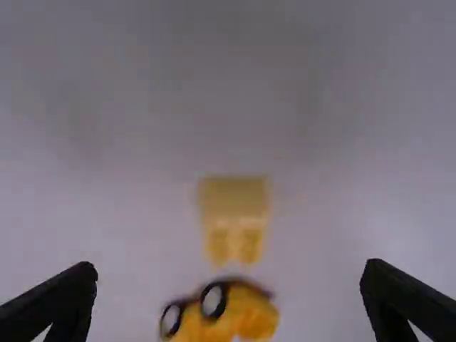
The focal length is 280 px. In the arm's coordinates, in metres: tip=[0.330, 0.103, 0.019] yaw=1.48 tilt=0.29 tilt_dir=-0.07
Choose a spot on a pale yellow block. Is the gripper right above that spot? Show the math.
Pale yellow block: pixel (233, 202)
Spot straight below the gripper: (229, 168)
Error right in the picture ~ 0.002 m
Error up in the picture ~ -0.018 m
Picture right, in the arm's axes = (cos(yaw), sin(yaw)) = (cos(1.48), sin(1.48)) = (0.091, 0.996)
Picture up, in the arm's axes = (-sin(yaw), cos(yaw)) = (-0.996, 0.091)
Move = error right * picture right + error up * picture up = 0.002 * (0.091, 0.996) + (-0.018) * (-0.996, 0.091) = (0.018, 0.000) m
New position = tip + move = (0.330, 0.103) + (0.018, 0.000) = (0.348, 0.103) m
Distance to move = sqrt(0.018**2 + 0.000**2) = 0.018 m
Lined up (within 0.02 m)? 0.018 < 0.02, so yes
